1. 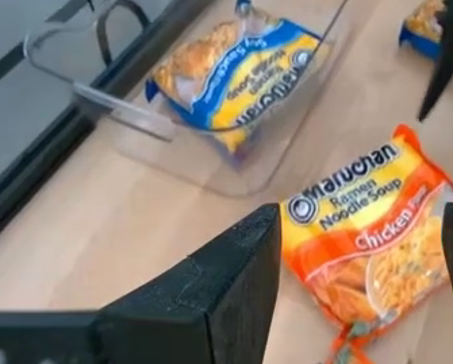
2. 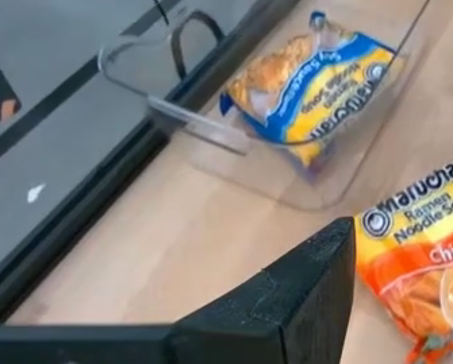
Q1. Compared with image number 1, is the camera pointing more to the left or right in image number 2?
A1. Left.

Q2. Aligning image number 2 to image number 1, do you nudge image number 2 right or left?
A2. Left.

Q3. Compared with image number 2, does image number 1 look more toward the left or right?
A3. Right.

